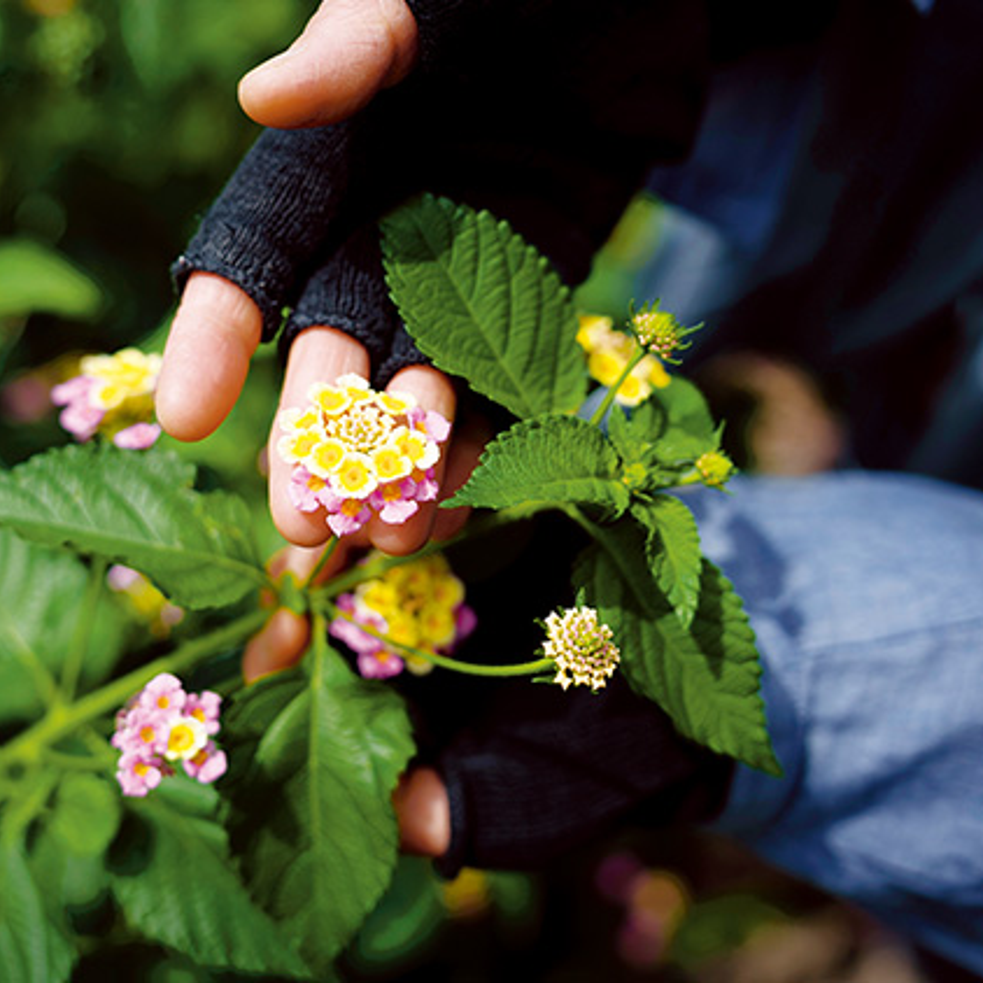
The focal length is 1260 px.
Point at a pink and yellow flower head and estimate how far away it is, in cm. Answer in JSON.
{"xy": [359, 453], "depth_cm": 26.1}
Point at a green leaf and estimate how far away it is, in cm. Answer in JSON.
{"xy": [317, 797], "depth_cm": 29.6}
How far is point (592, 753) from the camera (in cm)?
35.8
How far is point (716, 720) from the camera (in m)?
0.276
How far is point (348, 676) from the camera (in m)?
0.300
